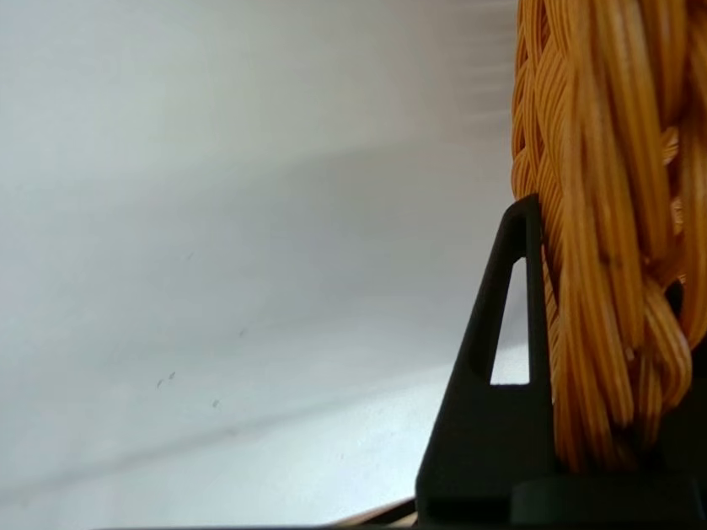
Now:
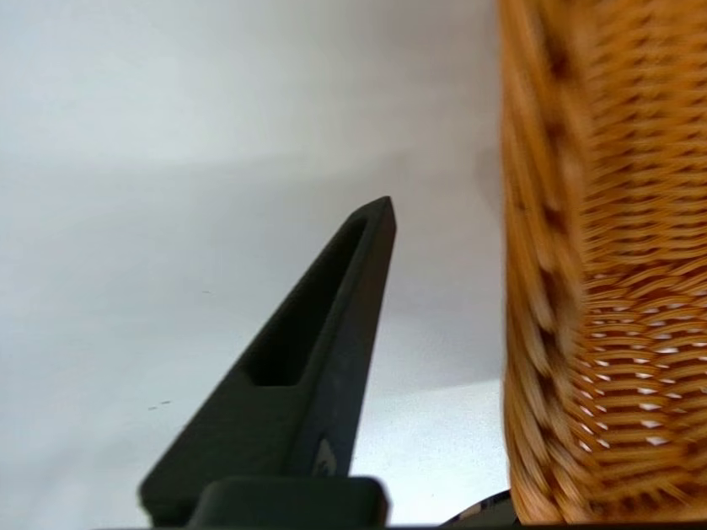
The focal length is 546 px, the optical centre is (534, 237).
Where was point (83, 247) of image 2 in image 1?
[41, 223]
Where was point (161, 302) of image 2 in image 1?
[142, 274]
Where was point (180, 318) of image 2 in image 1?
[167, 289]
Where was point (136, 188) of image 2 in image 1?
[83, 150]
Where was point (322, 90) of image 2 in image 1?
[272, 12]
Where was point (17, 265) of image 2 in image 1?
out of view
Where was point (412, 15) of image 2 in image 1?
out of view
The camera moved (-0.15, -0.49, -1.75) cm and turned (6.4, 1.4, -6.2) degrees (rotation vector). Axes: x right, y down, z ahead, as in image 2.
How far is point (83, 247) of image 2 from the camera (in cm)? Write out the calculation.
Match in image 1: (41, 223)
Lens distortion: small
With the camera's turn undone = (41, 223) rotated by (-6.4, -1.4, 6.2) degrees = (19, 229)
Shift in x = 19 - 83 = -64 px
Pixels from centre = 19 - 534 = -515 px
Depth = (focal length * move right - pixels from centre * move ahead) / shift = (546 * (-0.15) - (-515) * (-1.75)) / (-64) = (-81.9 - 901.25) / (-64) = -983.15 / (-64) = 15.4 cm
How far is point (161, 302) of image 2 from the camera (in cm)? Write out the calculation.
Match in image 1: (142, 274)
Lens distortion: small
With the camera's turn undone = (142, 274) rotated by (-6.4, -1.4, 6.2) degrees = (112, 292)
Shift in x = 112 - 161 = -49 px
Pixels from centre = 112 - 534 = -422 px
Depth = (focal length * move right - pixels from centre * move ahead) / shift = (546 * (-0.15) - (-422) * (-1.75)) / (-49) = (-81.9 - 738.5) / (-49) = -820.4 / (-49) = 16.7 cm
